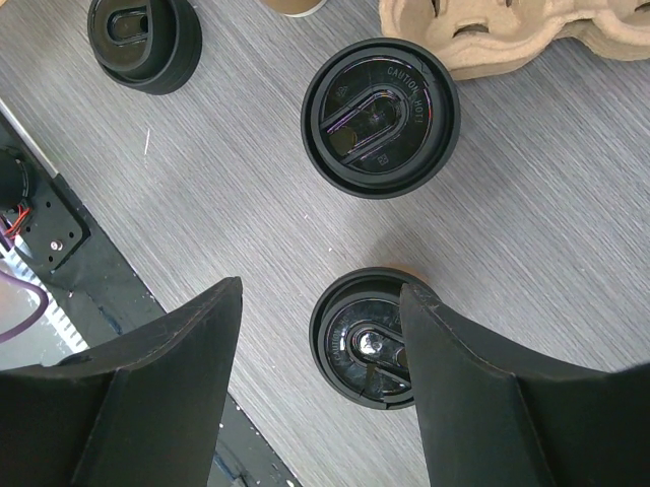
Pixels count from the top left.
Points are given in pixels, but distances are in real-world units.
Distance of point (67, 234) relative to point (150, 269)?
0.098 meters
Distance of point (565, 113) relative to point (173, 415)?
0.308 meters
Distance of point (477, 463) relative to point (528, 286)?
0.258 meters
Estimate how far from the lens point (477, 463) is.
0.076 meters
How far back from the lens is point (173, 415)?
0.084 meters
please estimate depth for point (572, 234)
0.288 meters
